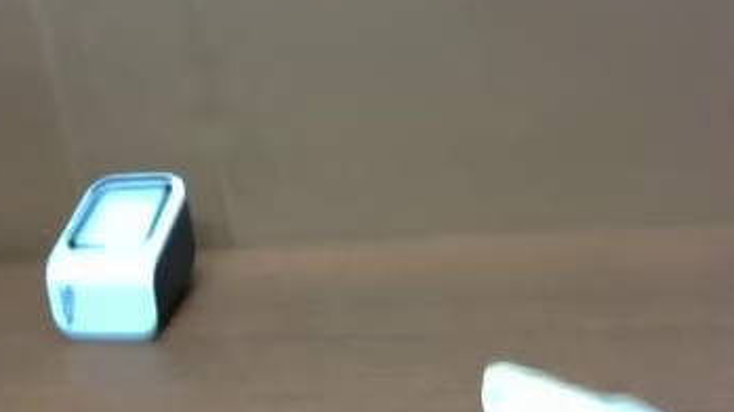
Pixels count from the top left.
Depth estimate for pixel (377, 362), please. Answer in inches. 17.6
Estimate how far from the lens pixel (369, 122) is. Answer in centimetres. 60.3
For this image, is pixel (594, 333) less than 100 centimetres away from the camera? Yes
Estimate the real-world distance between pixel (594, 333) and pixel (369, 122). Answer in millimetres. 258
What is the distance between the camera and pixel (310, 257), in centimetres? 60.9
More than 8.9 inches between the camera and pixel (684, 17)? Yes
